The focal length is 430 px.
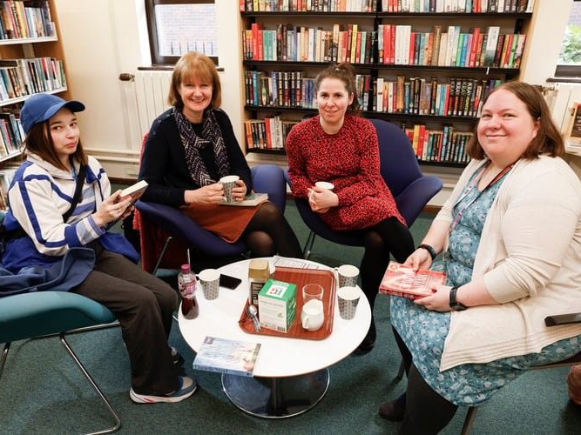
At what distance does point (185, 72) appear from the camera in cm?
208

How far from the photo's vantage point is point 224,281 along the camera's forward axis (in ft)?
5.81

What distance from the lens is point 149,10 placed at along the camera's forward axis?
12.1ft

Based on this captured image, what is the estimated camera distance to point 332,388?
1.87m

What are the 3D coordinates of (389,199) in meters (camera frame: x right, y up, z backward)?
(0.53, 0.10, -2.31)

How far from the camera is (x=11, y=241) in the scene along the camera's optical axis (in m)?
1.66

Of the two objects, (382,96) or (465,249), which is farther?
(382,96)

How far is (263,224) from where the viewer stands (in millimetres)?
2230

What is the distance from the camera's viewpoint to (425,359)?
1.36 meters

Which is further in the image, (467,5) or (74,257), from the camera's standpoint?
(467,5)

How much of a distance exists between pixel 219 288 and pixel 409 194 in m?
1.26

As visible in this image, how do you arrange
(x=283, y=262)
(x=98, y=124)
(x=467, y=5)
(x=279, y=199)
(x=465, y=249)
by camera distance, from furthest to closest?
(x=98, y=124) → (x=467, y=5) → (x=279, y=199) → (x=283, y=262) → (x=465, y=249)

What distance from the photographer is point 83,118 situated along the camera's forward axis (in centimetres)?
401

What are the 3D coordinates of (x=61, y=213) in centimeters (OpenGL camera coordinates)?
(-91, 2, -168)

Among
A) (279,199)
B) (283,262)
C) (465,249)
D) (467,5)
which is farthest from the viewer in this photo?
(467,5)

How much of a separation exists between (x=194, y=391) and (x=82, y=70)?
10.5 feet

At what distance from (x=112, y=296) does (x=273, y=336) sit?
0.63 metres

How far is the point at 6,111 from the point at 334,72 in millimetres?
2528

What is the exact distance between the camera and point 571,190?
1263 millimetres

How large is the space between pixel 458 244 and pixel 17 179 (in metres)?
1.63

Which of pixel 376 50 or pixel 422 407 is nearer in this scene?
pixel 422 407

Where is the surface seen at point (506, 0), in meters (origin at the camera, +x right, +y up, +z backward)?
(1.43, 1.44, -2.89)

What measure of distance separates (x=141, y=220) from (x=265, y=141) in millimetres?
1649
